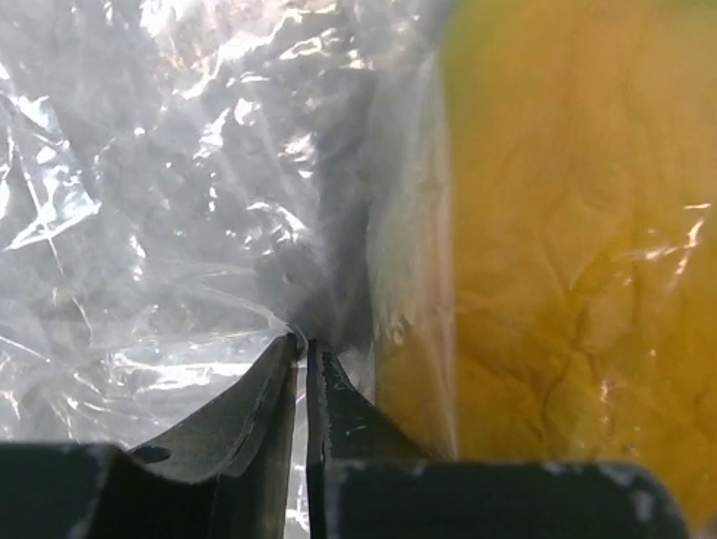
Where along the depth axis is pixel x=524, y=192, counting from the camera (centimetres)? 11.2 cm from the camera.
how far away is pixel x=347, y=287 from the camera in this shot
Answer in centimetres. 14.2 cm or so.
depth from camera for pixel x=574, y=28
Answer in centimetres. The depth is 10.5 cm.
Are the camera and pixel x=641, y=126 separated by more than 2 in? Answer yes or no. yes
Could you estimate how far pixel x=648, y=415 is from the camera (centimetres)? Roughly 10.6 cm from the viewpoint.
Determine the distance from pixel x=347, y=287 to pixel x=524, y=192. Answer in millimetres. Around 49 mm.
